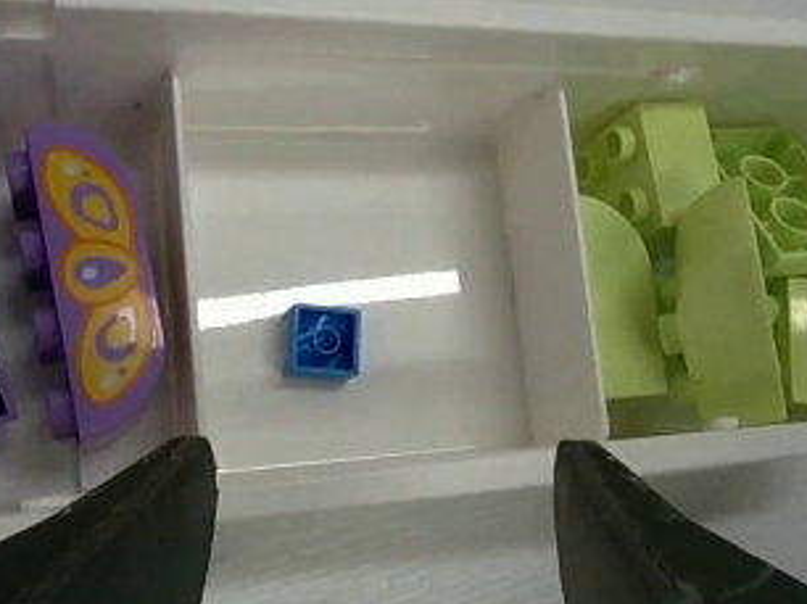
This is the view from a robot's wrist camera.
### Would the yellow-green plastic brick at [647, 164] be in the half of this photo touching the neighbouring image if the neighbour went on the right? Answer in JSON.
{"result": "yes"}

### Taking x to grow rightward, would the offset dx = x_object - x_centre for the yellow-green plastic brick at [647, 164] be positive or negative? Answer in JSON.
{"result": "positive"}

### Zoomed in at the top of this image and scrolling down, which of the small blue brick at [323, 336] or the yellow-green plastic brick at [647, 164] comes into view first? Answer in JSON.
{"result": "the yellow-green plastic brick"}

